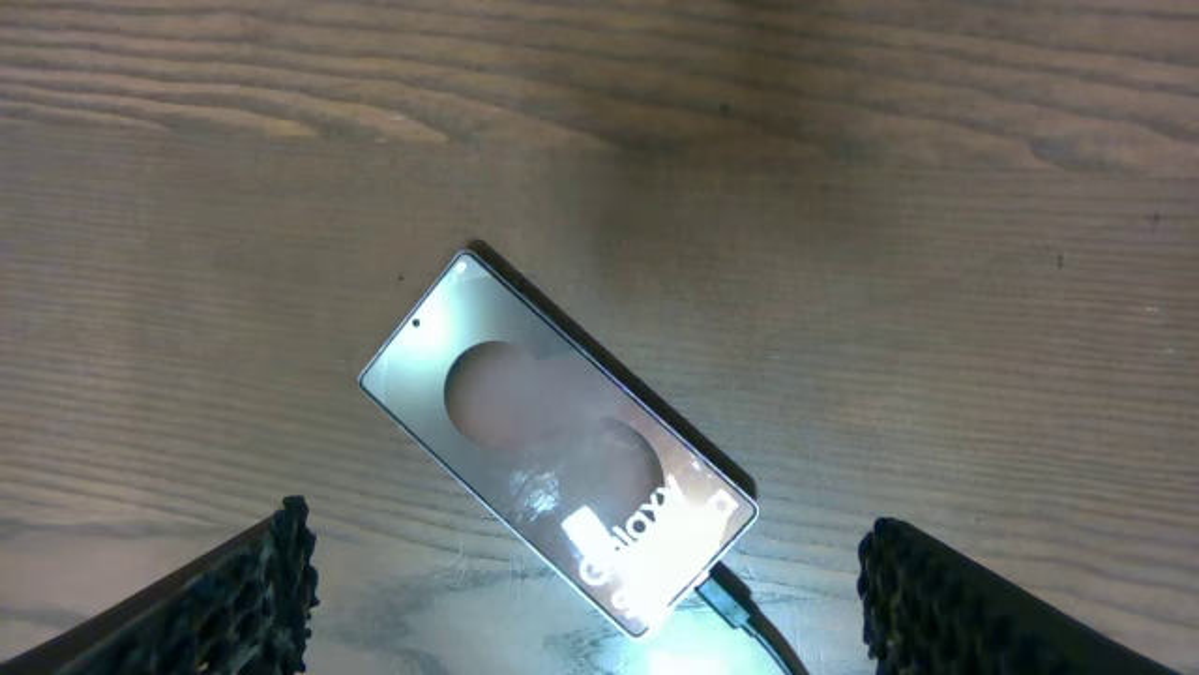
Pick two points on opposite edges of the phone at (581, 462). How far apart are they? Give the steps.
True size ~ 16.1 cm
Edge pixels: (413, 311), (705, 572)
Apparent size = sqrt((705 - 413)**2 + (572 - 311)**2) = 392 px
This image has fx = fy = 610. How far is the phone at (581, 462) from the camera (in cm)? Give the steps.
Depth = focal length * true size / apparent size = 610 * 16.1 / 392 = 25.1 cm
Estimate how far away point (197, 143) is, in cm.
27.7
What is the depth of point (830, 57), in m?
0.247
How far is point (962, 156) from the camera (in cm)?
24.2
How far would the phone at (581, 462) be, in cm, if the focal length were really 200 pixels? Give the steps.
Depth = focal length * true size / apparent size = 200 * 16.1 / 392 = 8.2 cm
